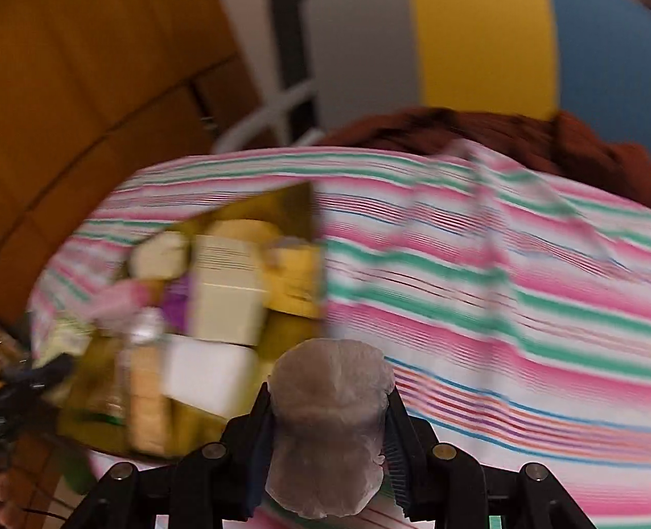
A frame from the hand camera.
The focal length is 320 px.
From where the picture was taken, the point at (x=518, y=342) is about 20.2 cm away.
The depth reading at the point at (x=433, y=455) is 6.6 cm.
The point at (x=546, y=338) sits 20.2 cm from the camera.
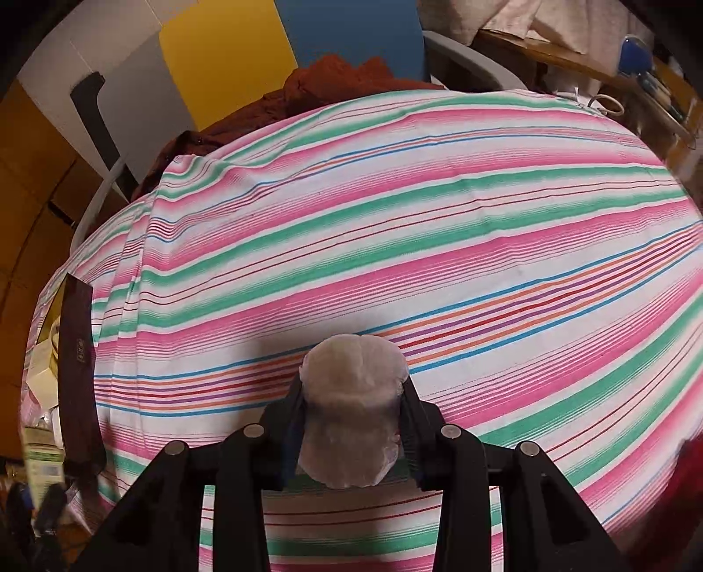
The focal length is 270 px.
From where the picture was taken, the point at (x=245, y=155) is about 26.6 cm away.
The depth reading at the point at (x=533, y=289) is 14.6 cm.
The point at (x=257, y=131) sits 28.5 cm from the camera.
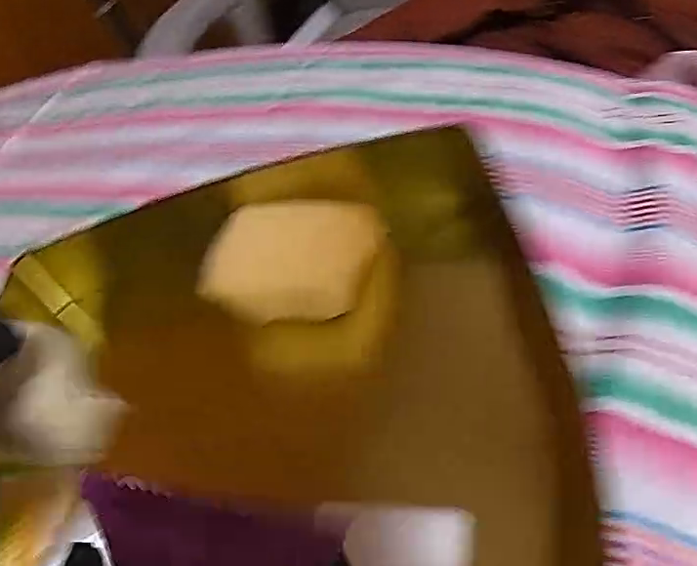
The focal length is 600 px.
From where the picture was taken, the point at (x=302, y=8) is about 110.1 cm away.
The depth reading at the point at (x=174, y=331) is 31.4 cm.
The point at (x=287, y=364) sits 28.1 cm from the camera.
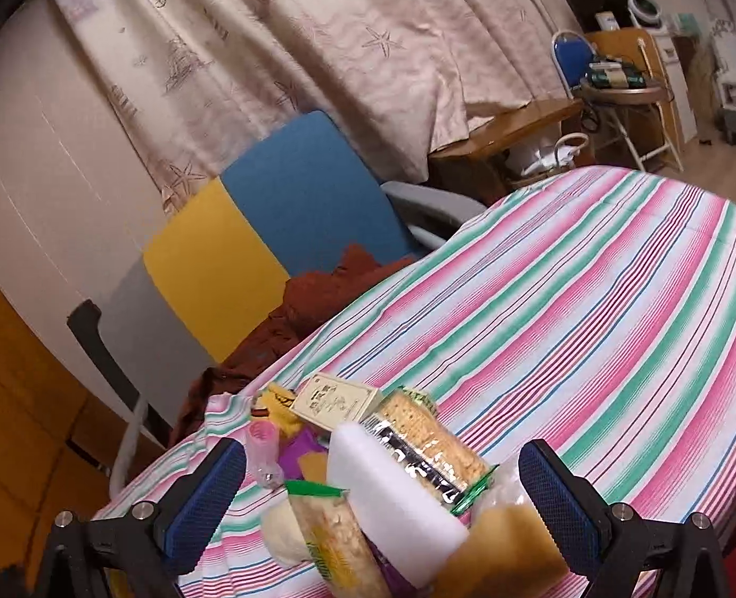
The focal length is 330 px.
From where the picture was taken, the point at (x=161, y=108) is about 84.7 cm away.
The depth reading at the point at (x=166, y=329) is 95.3 cm.
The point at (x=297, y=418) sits 33.0 cm from the camera.
